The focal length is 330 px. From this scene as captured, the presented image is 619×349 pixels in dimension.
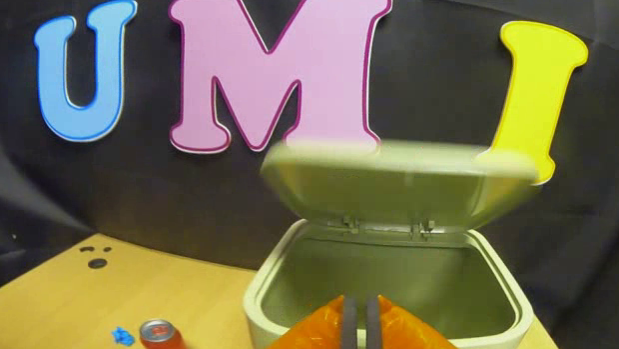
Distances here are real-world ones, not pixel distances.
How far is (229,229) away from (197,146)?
0.625 ft

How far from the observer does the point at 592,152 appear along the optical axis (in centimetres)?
38.1

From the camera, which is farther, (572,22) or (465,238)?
(572,22)

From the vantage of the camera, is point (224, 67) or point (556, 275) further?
point (556, 275)

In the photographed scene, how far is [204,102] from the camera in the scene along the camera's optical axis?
0.473 meters

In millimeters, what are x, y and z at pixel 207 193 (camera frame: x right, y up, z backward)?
(-185, -39, -556)

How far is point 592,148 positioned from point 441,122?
0.286 m

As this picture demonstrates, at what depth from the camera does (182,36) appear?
0.434m

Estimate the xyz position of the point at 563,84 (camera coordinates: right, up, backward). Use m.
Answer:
(0.373, 0.152, -0.349)

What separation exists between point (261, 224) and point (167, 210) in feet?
0.680

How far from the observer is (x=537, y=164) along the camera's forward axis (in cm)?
41.5

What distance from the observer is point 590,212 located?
16.54 inches

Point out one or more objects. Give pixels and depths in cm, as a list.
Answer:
- bin (390, 285): 32.5 cm

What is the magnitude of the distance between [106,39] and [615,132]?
3.024 feet

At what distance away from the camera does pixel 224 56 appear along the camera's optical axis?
17.18 inches

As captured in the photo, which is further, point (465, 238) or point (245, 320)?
point (245, 320)

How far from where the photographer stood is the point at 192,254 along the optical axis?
66.3cm

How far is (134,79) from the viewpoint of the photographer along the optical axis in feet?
1.575
